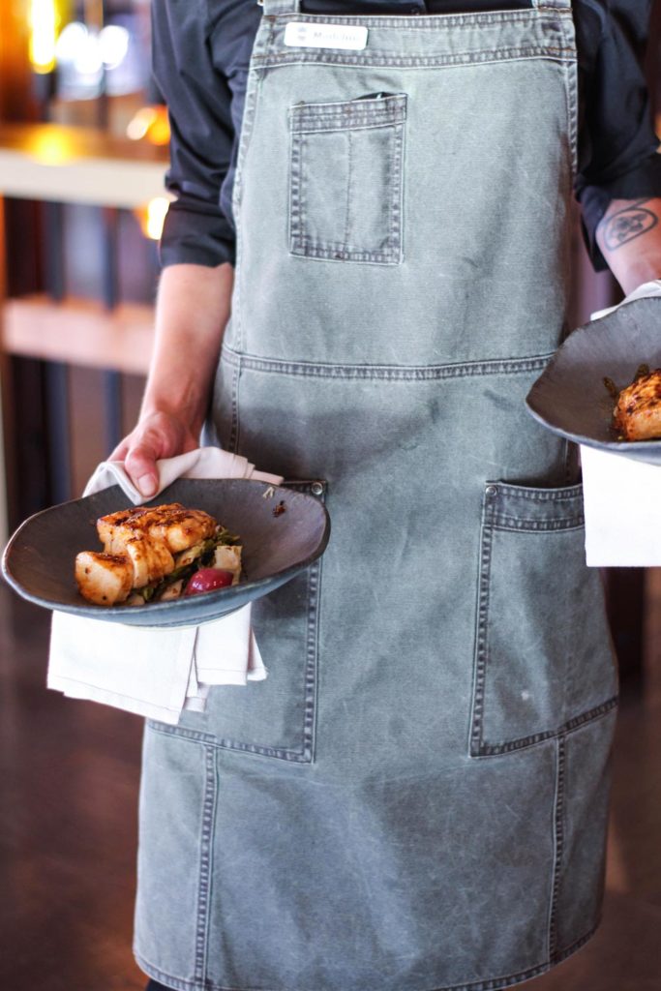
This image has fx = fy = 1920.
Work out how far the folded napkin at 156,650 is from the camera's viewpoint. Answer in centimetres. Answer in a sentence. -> The range from the camera to the folded napkin at 156,650 is 164.3 centimetres.
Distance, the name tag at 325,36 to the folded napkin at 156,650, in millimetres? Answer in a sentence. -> The actual distance between the name tag at 325,36 and the folded napkin at 156,650 is close to 554 millimetres.
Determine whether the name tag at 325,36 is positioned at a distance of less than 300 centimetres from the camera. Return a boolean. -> true
